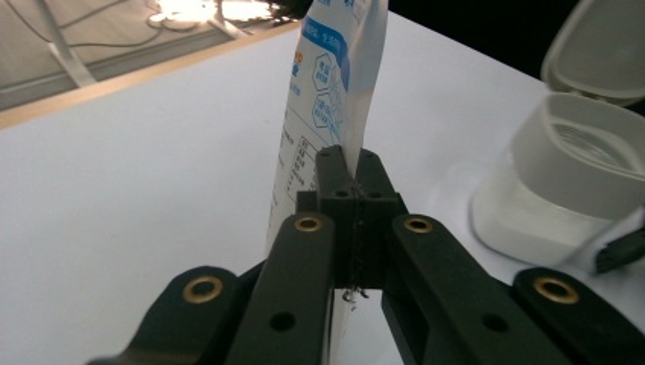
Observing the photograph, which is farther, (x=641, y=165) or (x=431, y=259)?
(x=641, y=165)

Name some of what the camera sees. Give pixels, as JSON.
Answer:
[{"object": "pouch", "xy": [327, 84]}]

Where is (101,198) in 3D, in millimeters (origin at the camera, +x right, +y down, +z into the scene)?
(-165, 12, 245)

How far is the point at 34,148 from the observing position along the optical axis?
268 mm

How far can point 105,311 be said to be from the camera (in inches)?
7.64

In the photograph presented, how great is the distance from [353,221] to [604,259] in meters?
0.26

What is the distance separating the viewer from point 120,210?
240 mm

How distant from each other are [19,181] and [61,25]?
191.2 cm

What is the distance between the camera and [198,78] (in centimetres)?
36.1

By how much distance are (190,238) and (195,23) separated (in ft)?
6.34

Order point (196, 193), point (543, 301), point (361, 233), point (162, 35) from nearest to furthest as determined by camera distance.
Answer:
point (543, 301) < point (361, 233) < point (196, 193) < point (162, 35)

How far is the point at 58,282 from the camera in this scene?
0.20 meters

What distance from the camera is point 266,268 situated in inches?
2.52

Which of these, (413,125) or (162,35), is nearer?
(413,125)

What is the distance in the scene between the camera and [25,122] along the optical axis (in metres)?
0.29

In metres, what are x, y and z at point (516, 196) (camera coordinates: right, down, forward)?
(0.134, 0.010, 0.228)

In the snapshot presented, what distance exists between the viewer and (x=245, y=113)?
0.33m

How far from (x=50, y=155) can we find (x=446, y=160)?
346 millimetres
